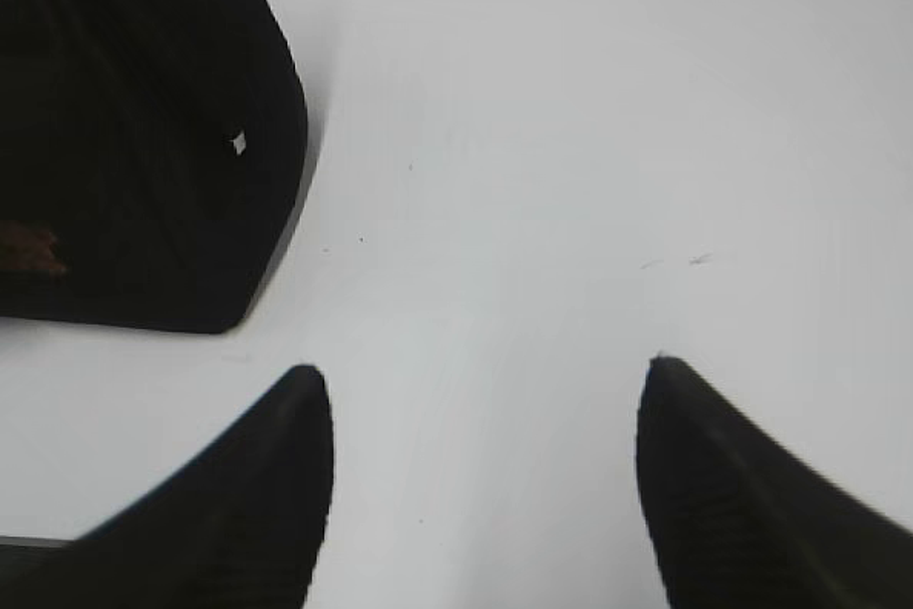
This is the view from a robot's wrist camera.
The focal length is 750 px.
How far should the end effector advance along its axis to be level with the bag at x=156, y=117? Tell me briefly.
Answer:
210 millimetres.
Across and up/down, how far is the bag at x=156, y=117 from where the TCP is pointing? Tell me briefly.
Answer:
Adjust 131 millimetres left and 0 millimetres up.
